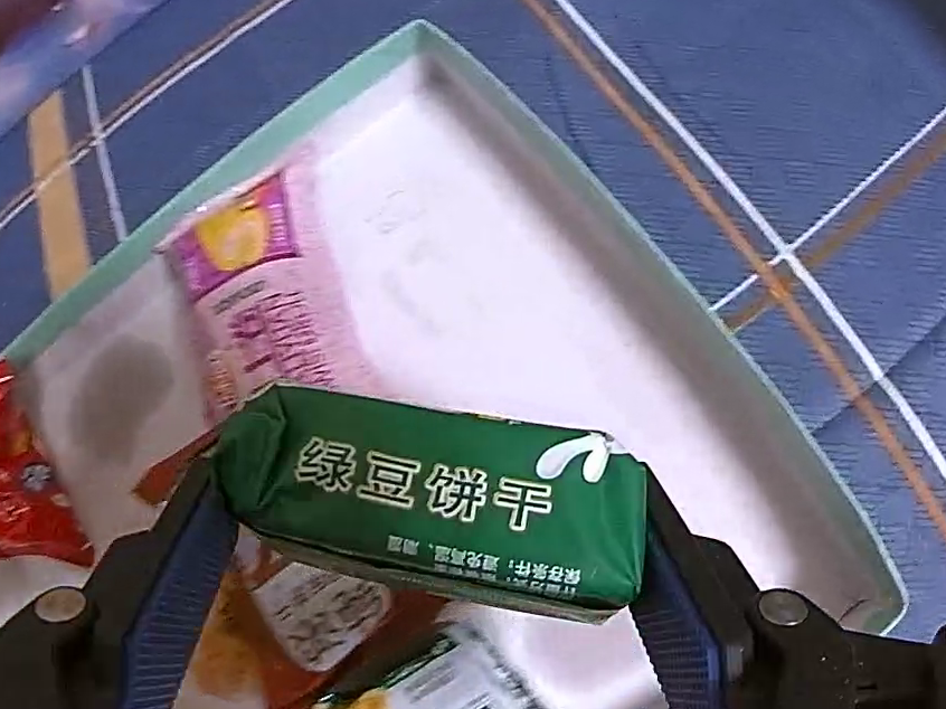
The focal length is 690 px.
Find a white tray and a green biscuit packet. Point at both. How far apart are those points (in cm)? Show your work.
White tray: pixel (501, 283), depth: about 21.2 cm
Green biscuit packet: pixel (495, 511), depth: about 9.4 cm
Offset across the image: about 3.7 cm
Depth offset = 21.2 - 9.4 = 11.8 cm
Distance = sqrt(offset across the image^2 + depth offset^2) = sqrt(3.7^2 + 11.8^2) = 12.4 cm
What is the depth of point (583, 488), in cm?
9.3
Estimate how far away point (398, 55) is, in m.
0.23
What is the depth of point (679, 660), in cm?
7.5
